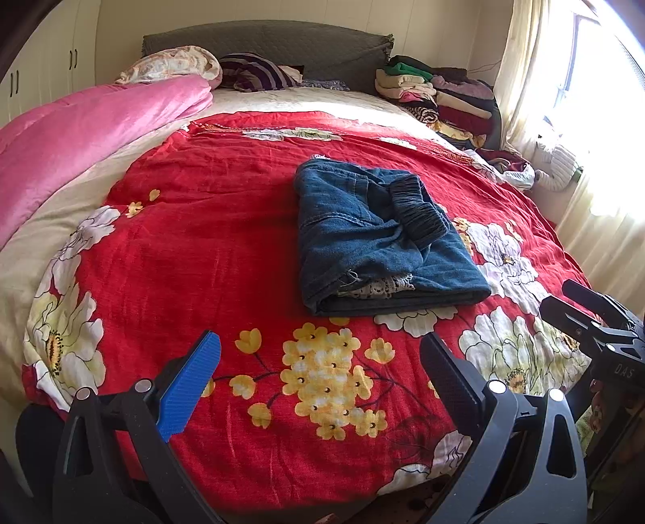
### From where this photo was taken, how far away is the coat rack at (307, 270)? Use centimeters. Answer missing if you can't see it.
missing

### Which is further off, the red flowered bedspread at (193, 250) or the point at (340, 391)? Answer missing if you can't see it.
The red flowered bedspread at (193, 250).

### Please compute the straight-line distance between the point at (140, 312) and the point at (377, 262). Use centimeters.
About 18.4 centimeters.

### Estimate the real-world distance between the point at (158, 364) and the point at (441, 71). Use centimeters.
About 214.8 centimeters.

